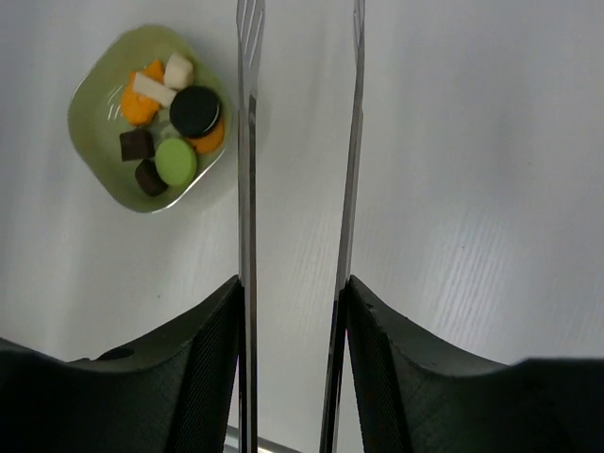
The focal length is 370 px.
To tow the green round toward the nearer side edge of the picture, do you pull it right? No.
For the longest reach from an image edge to the green round, should the arm enter from the left or right edge? Right.
